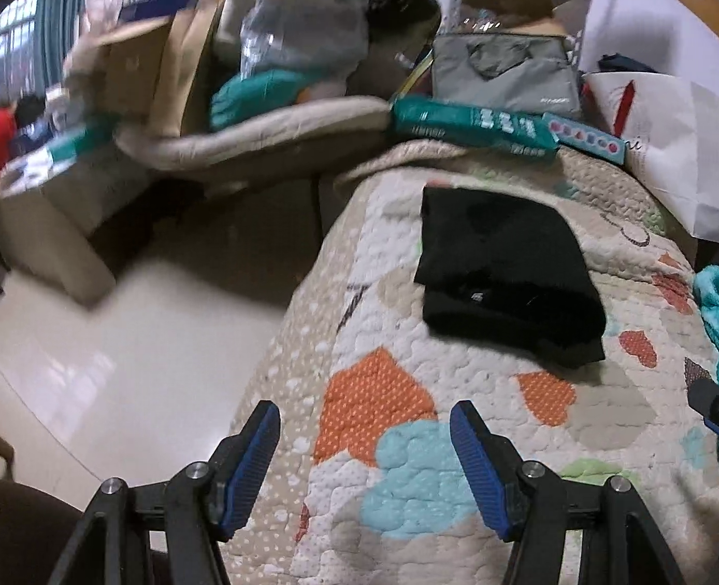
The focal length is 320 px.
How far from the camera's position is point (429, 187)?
30.5cm

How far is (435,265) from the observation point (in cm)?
26.1

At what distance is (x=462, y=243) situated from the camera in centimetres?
26.3

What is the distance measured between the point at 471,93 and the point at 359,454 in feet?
2.777

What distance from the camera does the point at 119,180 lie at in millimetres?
778

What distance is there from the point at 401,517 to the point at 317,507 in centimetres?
5.3

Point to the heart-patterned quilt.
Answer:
(408, 460)

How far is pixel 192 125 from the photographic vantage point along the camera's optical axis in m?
0.578

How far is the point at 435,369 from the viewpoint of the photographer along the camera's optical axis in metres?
0.239

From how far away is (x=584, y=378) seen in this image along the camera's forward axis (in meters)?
0.236

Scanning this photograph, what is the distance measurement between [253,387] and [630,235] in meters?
0.638

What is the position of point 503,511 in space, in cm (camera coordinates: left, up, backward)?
(-3.4, -5.1, -5.6)

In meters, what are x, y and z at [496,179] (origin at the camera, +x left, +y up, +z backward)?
(-0.261, 0.222, -0.548)

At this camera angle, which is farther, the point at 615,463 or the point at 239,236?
the point at 239,236

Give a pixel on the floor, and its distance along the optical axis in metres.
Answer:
(108, 351), 0.657 metres

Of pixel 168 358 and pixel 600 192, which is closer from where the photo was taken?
pixel 600 192

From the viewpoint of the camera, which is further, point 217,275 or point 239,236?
point 239,236

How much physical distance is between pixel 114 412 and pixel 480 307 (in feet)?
2.526

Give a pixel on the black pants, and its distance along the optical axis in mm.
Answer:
[507,273], 229 mm

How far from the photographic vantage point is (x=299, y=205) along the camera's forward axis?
119.7 cm
